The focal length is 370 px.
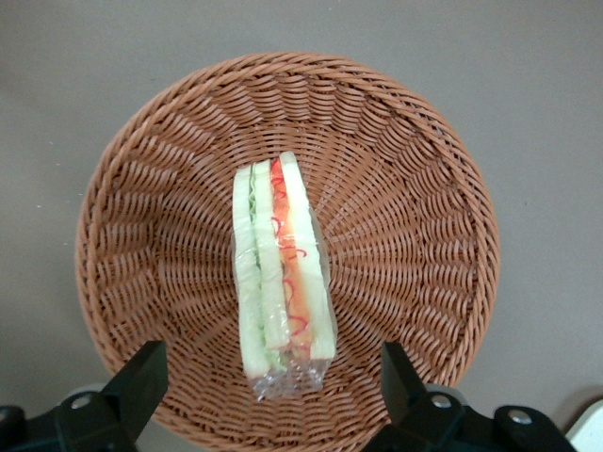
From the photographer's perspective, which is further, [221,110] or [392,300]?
[392,300]

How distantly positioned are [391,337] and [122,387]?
0.235 m

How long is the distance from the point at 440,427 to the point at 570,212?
29.7 centimetres

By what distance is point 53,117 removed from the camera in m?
0.289

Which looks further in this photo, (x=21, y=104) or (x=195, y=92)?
(x=21, y=104)

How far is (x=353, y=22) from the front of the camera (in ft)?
0.938

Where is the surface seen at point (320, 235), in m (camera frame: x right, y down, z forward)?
(0.011, 0.003, 0.236)

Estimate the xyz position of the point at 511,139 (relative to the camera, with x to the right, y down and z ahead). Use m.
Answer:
(0.171, -0.075, 0.300)

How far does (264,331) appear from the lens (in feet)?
0.615

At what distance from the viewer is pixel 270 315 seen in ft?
0.622

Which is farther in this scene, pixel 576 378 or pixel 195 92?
pixel 576 378

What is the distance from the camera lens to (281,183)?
240 millimetres

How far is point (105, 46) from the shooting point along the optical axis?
284 mm

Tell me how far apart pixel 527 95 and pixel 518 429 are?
290 mm

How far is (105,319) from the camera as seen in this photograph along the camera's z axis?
0.260m

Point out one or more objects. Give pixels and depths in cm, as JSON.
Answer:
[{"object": "wrapped sandwich", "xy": [282, 279], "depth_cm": 20.0}]

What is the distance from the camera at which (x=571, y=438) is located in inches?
12.95

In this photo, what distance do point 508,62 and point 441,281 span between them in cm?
18.4
